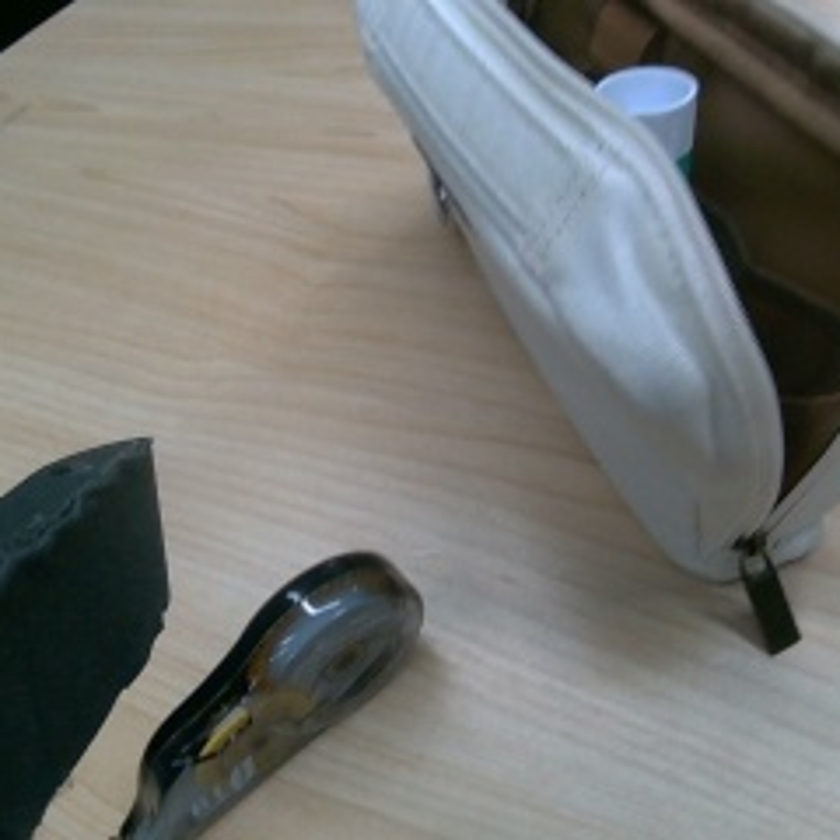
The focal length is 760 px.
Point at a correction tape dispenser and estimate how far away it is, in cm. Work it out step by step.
Position in the image: (285, 691)
Opposite edges: (136, 795), (404, 581)
Size in the image = √((404 - 136)² + (795 - 581)²) = 343 px
Real size ≈ 7.6 cm
Distance = focal length × real size / size in the image = 760 × 7.6 / 343 = 16.8 cm
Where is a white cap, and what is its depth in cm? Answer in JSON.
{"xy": [649, 96], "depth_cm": 18.6}
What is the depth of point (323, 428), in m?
0.261
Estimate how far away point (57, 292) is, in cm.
32.9
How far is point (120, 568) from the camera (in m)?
0.080
